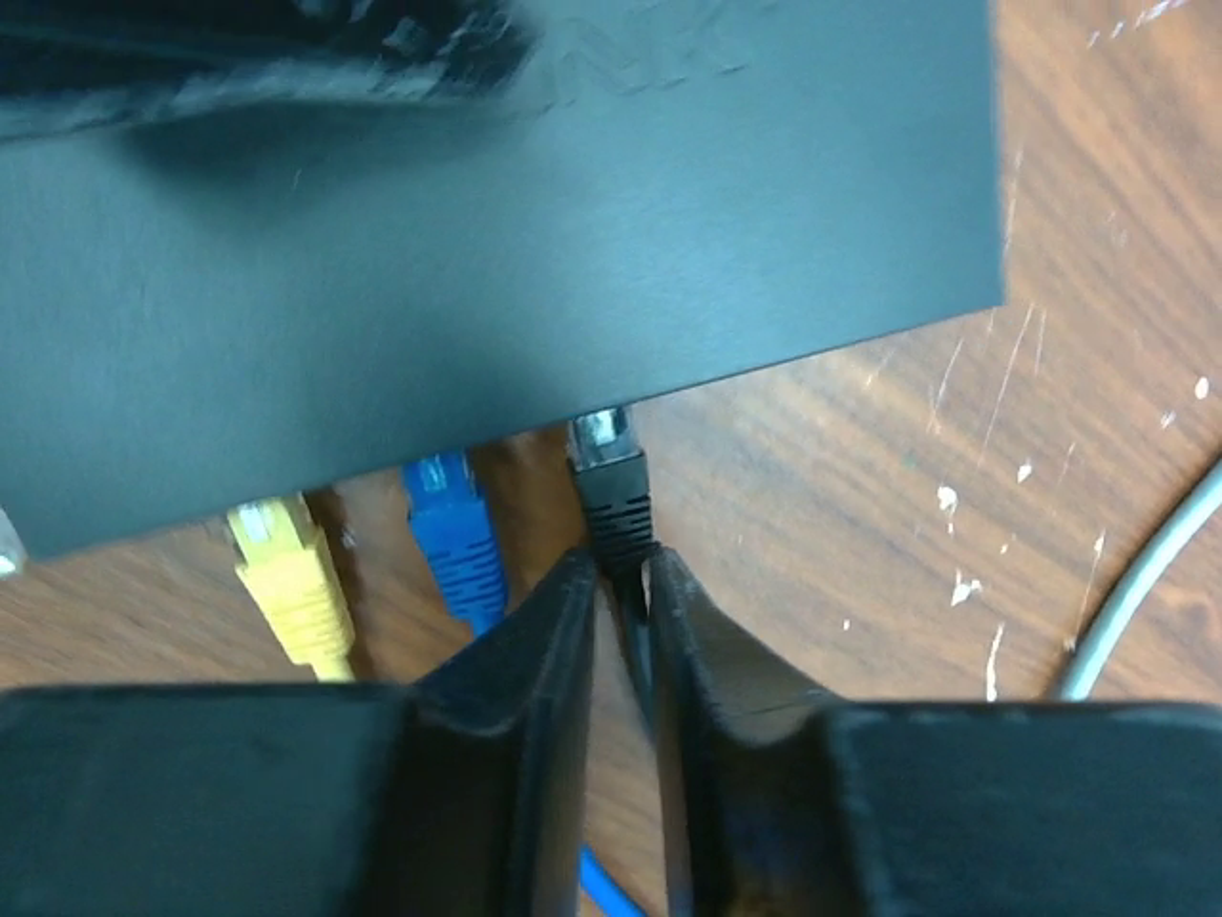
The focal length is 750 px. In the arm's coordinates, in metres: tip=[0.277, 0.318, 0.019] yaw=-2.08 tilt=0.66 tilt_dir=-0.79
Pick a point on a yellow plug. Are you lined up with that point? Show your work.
Yellow plug: pixel (287, 572)
Spot straight below the gripper: (619, 560)
Gap right in the picture ≈ -0.060 m
Gap up in the picture ≈ 0.007 m
Picture right, in the arm's axes = (cos(yaw), sin(yaw)) = (cos(-2.08), sin(-2.08)) = (-0.487, -0.873)
Picture up, in the arm's axes = (-sin(yaw), cos(yaw)) = (0.873, -0.487)
Move = gap right · picture right + gap up · picture up = -0.060 · (-0.487, -0.873) + 0.007 · (0.873, -0.487) = (0.035, 0.049) m
New position = tip + move = (0.277, 0.318) + (0.035, 0.049) = (0.312, 0.367) m
Length of the move = √(0.035² + 0.049²) = 0.060 m
Lined up (within 0.02 m)? 0.060 ≥ 0.02, so no
